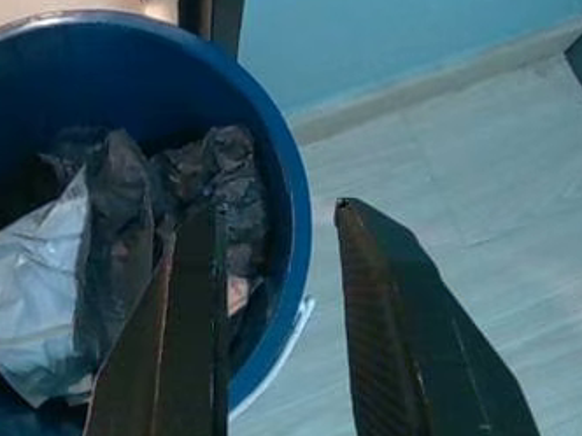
Depth-wise, pixel (x=416, y=77) exceeds pixel (x=62, y=160) by 16 centimeters.
Of pixel (x=546, y=146) and pixel (x=128, y=177), the camera is closer to pixel (x=128, y=177).
The distance separating pixel (x=128, y=177) and pixel (x=449, y=216) is roughly 40 centimeters.
From the lens, pixel (x=449, y=216) is about 79 centimeters away.
From where the picture was taken, pixel (x=421, y=62) is about 73 centimeters away.
